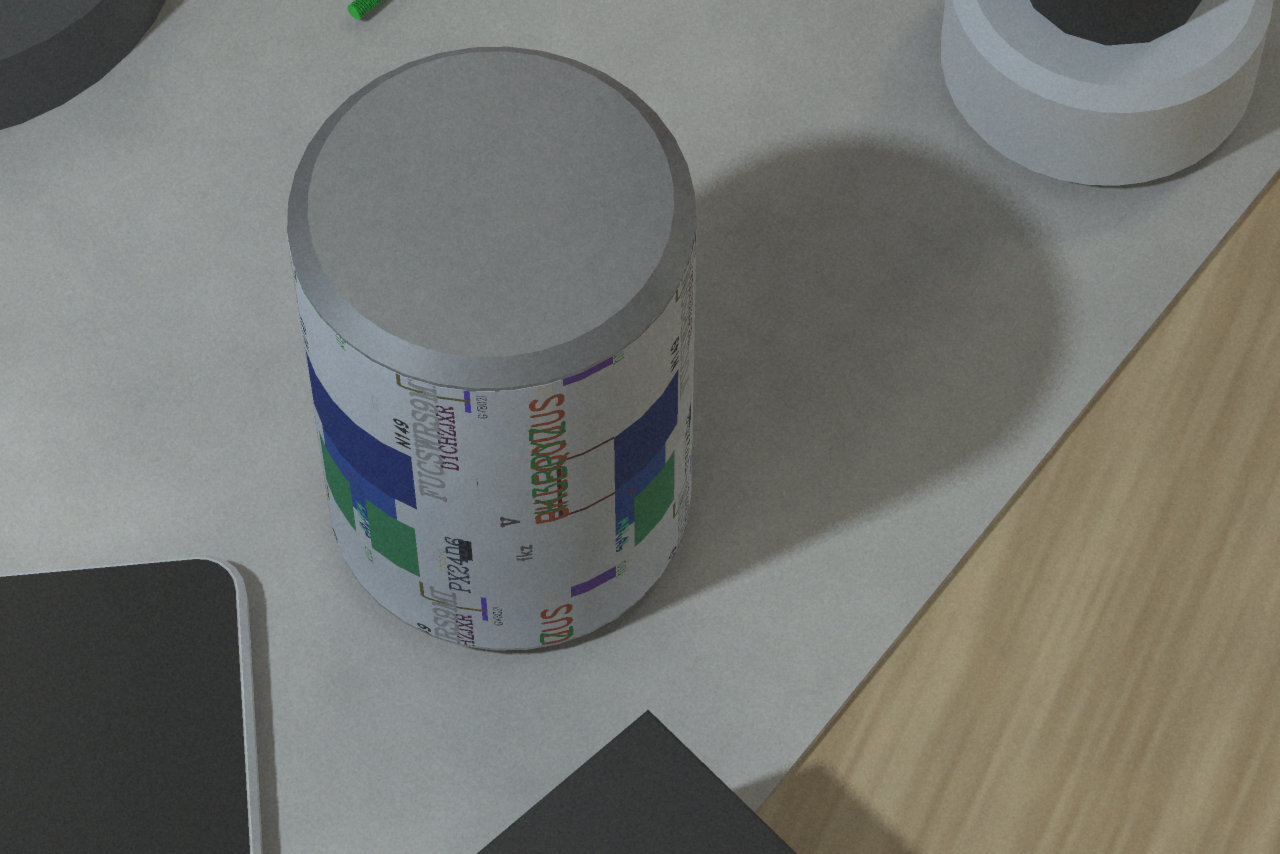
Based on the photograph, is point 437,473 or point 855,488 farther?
point 855,488

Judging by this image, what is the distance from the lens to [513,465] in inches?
26.83

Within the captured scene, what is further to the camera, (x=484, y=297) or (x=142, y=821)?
(x=142, y=821)

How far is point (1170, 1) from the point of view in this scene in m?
0.773

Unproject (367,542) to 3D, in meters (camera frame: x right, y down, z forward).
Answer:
(-0.053, 0.023, 0.730)

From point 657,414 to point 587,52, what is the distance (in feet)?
0.500

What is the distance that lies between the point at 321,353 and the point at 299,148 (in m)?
0.141

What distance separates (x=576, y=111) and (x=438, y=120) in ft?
0.083

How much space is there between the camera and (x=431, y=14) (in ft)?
2.722

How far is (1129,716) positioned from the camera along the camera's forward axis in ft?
2.445

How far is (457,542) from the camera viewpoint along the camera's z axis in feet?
2.324

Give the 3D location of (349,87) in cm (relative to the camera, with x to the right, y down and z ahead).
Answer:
(-6.4, -7.4, 82.0)

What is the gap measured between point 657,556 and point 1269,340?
0.472ft

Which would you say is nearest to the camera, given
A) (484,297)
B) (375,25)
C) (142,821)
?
(484,297)

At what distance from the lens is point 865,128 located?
0.814m

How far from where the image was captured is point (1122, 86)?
0.777m

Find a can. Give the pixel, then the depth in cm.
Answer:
[499,342], 65.8 cm

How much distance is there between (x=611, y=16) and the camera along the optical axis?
829mm
